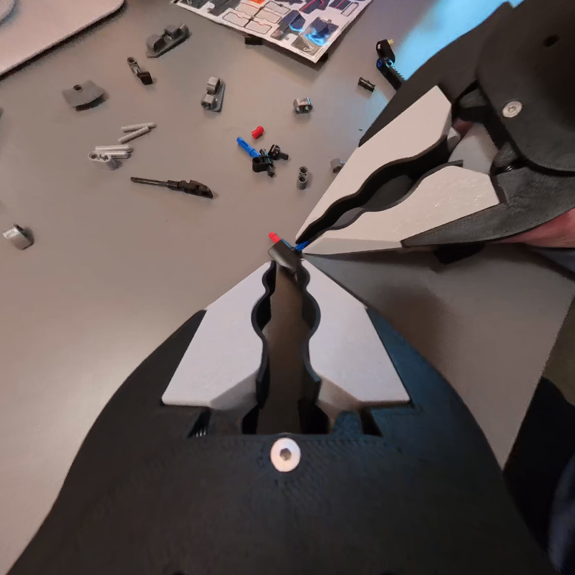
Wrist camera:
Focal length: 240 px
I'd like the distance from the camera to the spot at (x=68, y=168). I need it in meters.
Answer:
The spot at (x=68, y=168) has a depth from the camera of 0.174 m.
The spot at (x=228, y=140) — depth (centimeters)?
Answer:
The distance between the lens and the spot at (x=228, y=140) is 19.4 cm.
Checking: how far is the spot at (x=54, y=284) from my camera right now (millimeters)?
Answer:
The distance from the camera to the spot at (x=54, y=284) is 149 mm.
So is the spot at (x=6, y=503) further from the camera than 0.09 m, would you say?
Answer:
yes
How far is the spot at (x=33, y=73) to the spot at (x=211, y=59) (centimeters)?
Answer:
The 3D distance between the spot at (x=33, y=73) and the spot at (x=211, y=59) comes to 14.4 cm.
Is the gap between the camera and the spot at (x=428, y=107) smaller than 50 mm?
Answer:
no
